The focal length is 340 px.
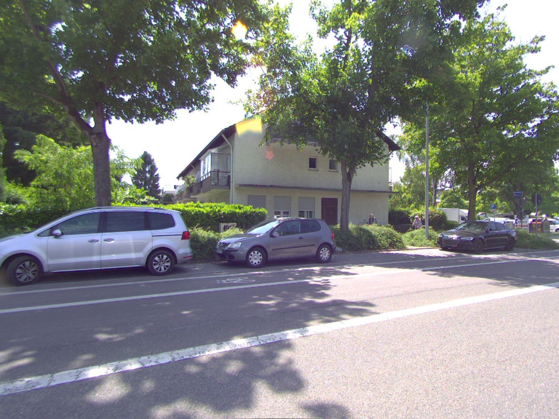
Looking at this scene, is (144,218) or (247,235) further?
(247,235)

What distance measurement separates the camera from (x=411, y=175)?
31173mm

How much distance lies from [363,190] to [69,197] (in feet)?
60.2

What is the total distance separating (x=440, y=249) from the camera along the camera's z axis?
51.7ft

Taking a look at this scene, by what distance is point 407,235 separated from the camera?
1885 cm

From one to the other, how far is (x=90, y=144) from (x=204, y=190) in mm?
16523

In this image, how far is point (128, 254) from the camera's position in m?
8.46

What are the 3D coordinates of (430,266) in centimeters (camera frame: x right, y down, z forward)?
(447, 162, 1014)

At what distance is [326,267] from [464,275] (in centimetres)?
357

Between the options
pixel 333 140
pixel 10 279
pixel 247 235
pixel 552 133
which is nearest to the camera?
pixel 10 279

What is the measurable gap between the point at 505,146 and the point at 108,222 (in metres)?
19.6

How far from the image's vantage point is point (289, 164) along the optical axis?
23.3m

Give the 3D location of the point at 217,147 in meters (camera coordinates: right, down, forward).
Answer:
(-4.33, -4.14, 23.95)

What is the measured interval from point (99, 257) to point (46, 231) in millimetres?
1213

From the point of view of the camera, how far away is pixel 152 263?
28.7 feet

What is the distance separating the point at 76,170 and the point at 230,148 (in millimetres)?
10097

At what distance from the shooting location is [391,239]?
16.5 metres

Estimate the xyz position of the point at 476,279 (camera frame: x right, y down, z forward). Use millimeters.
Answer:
(4452, 1522, 7792)

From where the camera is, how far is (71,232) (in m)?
7.92

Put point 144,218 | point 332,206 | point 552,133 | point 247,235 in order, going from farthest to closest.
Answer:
point 332,206
point 552,133
point 247,235
point 144,218

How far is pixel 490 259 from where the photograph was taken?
1219 centimetres

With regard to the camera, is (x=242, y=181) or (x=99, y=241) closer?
(x=99, y=241)

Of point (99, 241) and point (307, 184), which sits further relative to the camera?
point (307, 184)
